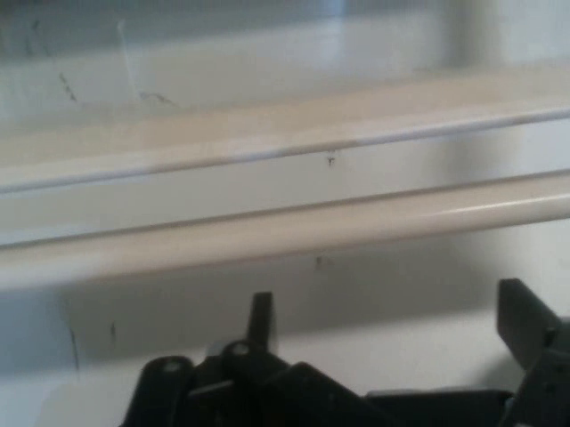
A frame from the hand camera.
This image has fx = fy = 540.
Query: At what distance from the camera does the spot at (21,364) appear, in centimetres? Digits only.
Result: 31.9
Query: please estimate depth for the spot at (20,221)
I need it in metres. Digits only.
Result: 0.347
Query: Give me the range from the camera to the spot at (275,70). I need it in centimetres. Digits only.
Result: 37.4
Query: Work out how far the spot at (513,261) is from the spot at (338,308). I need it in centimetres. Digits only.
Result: 10.9
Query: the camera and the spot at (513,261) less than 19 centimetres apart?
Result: No
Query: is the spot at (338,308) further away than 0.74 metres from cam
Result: No
